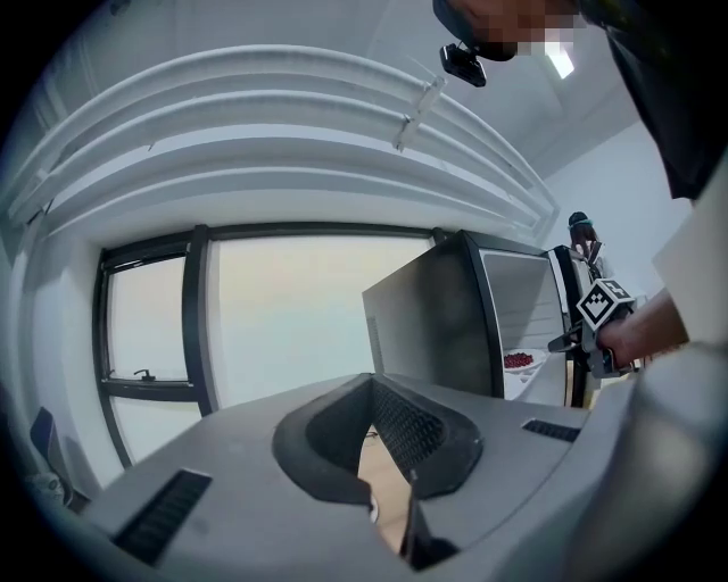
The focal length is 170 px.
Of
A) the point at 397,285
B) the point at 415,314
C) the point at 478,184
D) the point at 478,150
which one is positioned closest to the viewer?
the point at 415,314

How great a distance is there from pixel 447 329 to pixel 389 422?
0.15m

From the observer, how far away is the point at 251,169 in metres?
0.65

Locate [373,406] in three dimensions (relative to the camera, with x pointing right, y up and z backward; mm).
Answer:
(5, -76, -99)

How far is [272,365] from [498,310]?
3.327 feet

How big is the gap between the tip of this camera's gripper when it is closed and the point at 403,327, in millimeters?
197

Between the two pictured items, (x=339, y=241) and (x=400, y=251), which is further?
(x=400, y=251)

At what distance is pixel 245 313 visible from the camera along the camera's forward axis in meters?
0.80

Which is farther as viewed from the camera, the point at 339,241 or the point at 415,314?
the point at 339,241

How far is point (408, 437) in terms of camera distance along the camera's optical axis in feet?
0.23

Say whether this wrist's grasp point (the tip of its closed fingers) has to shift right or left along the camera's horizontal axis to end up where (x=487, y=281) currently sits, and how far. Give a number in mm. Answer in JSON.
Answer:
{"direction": "right", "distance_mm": 126}

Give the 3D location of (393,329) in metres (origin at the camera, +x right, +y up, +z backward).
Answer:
(0.052, -0.076, -0.332)

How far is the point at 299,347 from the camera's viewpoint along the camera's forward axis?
851 mm

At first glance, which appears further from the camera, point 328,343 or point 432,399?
point 328,343

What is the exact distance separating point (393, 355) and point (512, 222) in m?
2.24

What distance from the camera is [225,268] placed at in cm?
80.7

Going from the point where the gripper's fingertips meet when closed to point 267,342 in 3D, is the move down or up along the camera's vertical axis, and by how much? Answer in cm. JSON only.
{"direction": "down", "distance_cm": 22.0}

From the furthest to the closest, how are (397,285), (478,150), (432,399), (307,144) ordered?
(478,150) → (307,144) → (397,285) → (432,399)

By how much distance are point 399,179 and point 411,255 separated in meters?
0.54

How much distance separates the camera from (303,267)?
3.131 ft

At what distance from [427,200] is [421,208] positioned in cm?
6.6

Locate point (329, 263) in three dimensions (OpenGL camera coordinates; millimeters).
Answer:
(-224, 165, -1016)

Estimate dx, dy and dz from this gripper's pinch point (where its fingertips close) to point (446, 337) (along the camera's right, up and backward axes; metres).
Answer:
(0.095, -0.007, -0.096)

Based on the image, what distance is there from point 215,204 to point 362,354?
1106 mm

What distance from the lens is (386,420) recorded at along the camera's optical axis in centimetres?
8.9

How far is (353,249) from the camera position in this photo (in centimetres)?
109.3

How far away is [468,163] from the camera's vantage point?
2.892 ft
